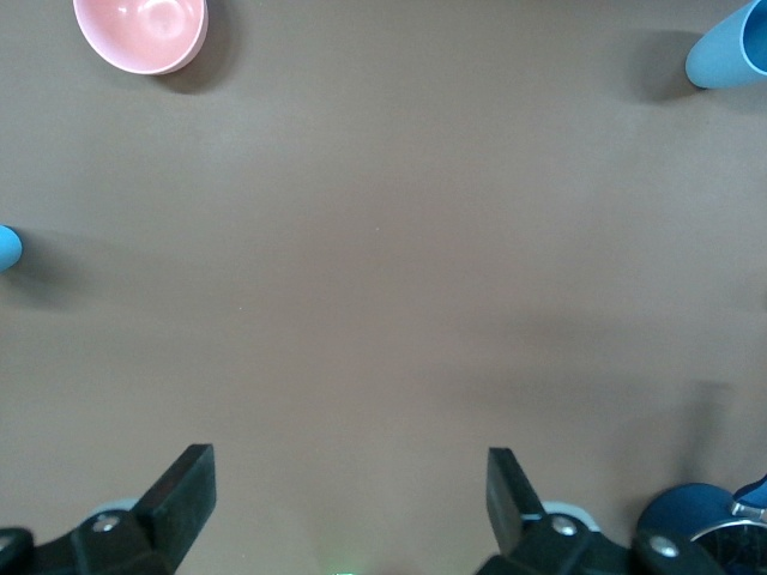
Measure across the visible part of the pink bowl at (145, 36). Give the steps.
Actual size ≈ 12.5 cm
Edges: (85, 37), (204, 37)
Size in pixels = 204 − 85 = 119 px
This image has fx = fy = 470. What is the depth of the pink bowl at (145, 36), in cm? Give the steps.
Depth = focal length × actual size ÷ size in pixels = 470 × 12.5 ÷ 119 = 49.4 cm
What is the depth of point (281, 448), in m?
0.636
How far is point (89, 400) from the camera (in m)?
0.628
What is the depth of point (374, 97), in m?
0.541
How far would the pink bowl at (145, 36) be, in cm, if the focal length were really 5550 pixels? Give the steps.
Depth = focal length × actual size ÷ size in pixels = 5550 × 12.5 ÷ 119 = 583.0 cm
